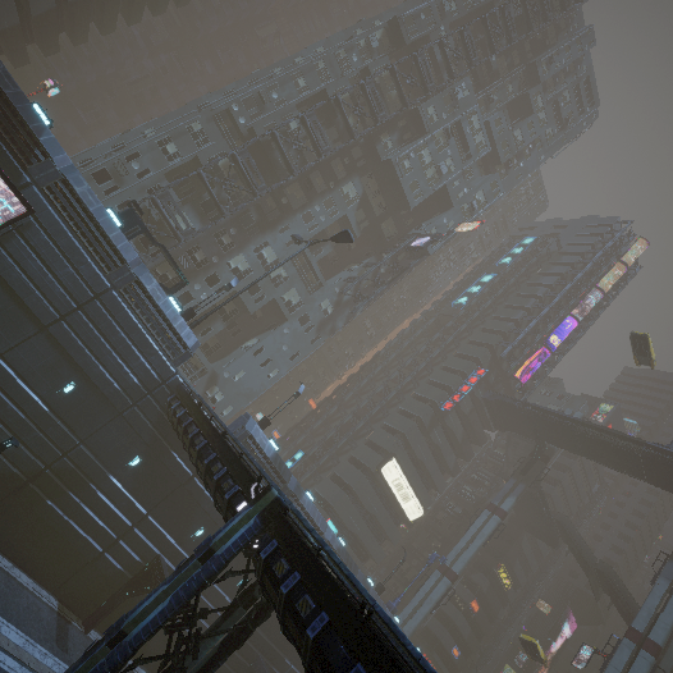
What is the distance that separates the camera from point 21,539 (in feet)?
68.6

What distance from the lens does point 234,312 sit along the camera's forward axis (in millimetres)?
41170

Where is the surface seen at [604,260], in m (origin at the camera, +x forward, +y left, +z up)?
(64.92, -40.82, 11.89)

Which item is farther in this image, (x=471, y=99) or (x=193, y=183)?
(x=471, y=99)

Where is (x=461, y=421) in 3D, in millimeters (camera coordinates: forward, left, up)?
(58605, -16975, -11539)

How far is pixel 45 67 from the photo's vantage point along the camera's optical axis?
161 feet

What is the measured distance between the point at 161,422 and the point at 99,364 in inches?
194

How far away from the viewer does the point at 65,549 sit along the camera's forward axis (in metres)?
22.2

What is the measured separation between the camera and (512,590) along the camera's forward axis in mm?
66573

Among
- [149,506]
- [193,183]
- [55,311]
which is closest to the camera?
[55,311]

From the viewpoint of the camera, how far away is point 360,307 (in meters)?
44.6

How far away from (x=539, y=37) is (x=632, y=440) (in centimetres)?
5351

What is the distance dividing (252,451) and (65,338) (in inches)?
536

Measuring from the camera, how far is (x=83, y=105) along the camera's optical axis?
2142 inches

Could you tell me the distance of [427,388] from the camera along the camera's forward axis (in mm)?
56019

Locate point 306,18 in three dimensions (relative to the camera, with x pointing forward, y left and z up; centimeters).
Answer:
(7324, 577, 6000)

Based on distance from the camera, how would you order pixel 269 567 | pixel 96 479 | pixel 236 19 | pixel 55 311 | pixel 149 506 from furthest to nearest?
pixel 236 19 > pixel 149 506 > pixel 96 479 > pixel 55 311 > pixel 269 567

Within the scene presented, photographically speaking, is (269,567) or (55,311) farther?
(55,311)

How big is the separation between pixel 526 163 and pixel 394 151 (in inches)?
1015

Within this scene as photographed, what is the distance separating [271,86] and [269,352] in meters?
26.1

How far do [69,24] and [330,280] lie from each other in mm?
35046

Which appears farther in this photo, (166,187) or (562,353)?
(562,353)

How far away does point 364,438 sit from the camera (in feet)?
176
